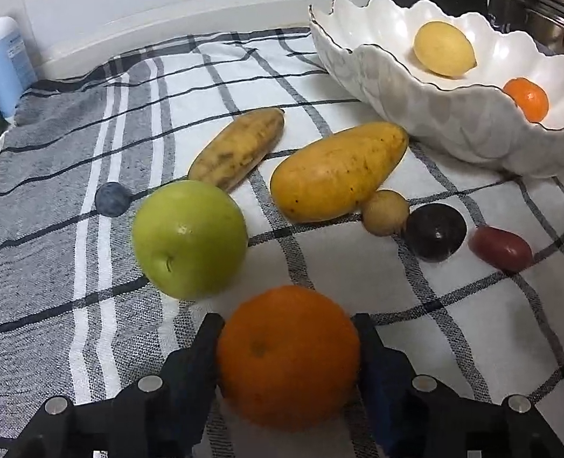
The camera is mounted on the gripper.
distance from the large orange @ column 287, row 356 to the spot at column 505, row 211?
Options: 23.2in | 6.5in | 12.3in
6.5in
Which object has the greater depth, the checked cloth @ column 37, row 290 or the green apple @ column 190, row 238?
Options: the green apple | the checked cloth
the checked cloth
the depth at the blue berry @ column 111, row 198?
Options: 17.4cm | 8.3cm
17.4cm
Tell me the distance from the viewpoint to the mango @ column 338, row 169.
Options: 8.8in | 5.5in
5.5in
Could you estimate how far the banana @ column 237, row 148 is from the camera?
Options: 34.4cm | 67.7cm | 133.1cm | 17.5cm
17.5cm
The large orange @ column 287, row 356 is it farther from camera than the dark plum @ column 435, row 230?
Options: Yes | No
No
